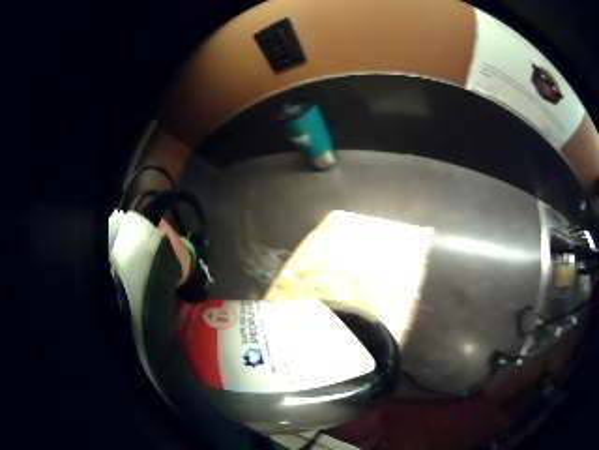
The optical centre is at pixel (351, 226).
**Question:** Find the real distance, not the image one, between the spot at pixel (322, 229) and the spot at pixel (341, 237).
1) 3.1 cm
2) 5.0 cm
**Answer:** 2)

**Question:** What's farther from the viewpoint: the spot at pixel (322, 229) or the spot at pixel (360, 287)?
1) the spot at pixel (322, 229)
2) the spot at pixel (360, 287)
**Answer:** 1)

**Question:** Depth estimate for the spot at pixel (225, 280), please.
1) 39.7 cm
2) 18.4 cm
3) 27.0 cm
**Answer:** 1)

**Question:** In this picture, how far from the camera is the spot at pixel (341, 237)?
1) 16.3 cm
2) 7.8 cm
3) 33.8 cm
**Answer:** 3)

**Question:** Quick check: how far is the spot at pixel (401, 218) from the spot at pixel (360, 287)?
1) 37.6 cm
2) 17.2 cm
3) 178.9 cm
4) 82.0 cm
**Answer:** 2)

